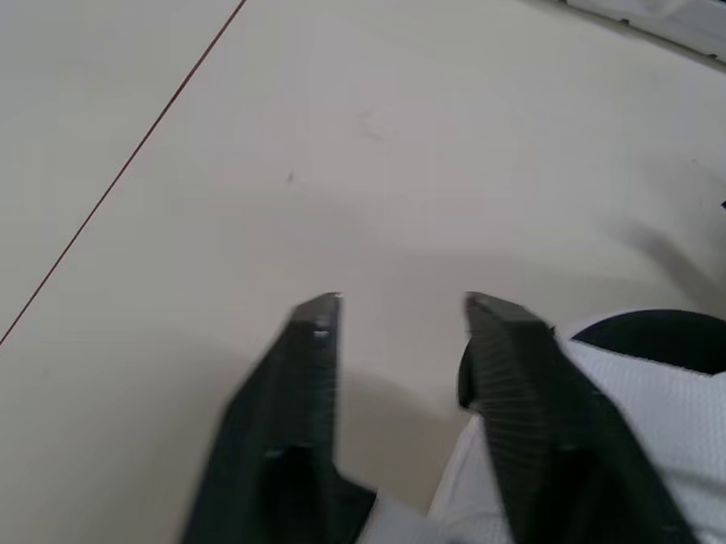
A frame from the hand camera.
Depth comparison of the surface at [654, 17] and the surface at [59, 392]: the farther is the surface at [654, 17].
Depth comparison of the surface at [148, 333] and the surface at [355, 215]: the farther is the surface at [355, 215].
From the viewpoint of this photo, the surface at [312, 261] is 14.1 centimeters away.
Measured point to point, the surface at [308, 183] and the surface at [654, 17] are 20.2 centimeters apart.
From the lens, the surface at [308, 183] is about 15.3 centimeters away.
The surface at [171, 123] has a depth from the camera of 15.1 centimeters.
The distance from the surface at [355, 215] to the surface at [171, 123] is 6.8 centimeters.
